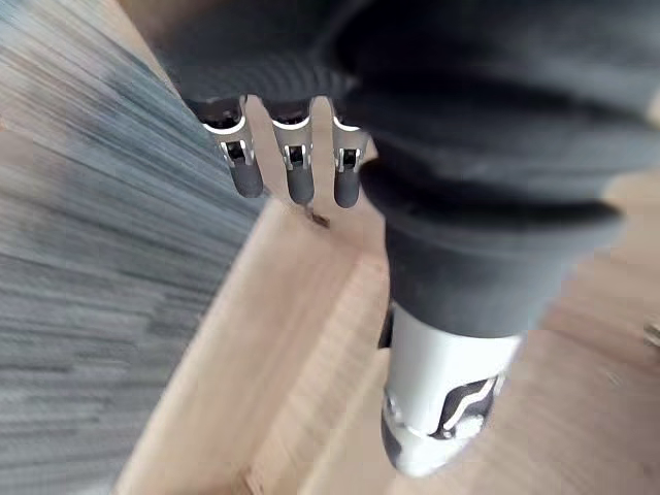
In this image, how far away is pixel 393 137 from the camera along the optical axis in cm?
5.1

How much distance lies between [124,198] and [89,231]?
0.077 metres

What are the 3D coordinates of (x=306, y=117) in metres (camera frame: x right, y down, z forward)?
(-0.013, -0.058, 0.127)

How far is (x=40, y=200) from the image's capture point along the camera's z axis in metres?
0.475

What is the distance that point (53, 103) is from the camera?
0.450 m

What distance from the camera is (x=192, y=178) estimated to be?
608 millimetres

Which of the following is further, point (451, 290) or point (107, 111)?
point (107, 111)

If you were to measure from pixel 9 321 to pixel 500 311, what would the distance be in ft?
2.315

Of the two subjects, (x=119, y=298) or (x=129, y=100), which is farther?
(x=119, y=298)

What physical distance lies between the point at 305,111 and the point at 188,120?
0.555m

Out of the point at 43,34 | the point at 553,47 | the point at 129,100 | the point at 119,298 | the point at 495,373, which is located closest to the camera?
the point at 553,47

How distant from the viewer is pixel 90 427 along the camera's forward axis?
2.044 ft

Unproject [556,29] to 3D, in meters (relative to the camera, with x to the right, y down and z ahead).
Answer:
(0.023, -0.025, 0.034)

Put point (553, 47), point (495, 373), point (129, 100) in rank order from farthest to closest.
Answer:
point (129, 100)
point (495, 373)
point (553, 47)

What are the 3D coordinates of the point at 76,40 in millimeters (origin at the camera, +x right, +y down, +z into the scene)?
(-378, -313, 444)

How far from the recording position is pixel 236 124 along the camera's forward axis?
0.107m

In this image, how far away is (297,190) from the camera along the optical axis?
187 mm

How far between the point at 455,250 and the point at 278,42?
46mm

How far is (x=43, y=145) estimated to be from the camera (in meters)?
0.458

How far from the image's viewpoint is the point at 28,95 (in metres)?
0.430

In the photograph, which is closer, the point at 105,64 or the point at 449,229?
the point at 449,229

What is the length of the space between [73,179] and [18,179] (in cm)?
6.5

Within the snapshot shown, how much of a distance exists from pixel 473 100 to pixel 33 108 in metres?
0.632
